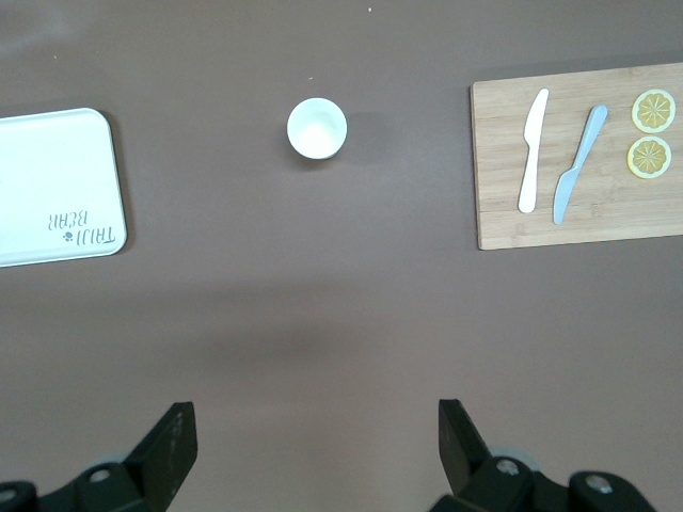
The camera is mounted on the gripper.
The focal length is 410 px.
I'd like the distance from the camera to the point at (x=541, y=397). about 24.9 inches
please estimate depth for the point at (x=583, y=200) about 23.3 inches
Please tell me the depth of the point at (x=105, y=340) as seen from the camera. about 25.6 inches
Estimate the distance that separates the point at (x=244, y=450) and the point at (x=243, y=114). about 20.7 inches
If I'm looking through this camera, how far away is the point at (x=29, y=361)? about 26.0 inches
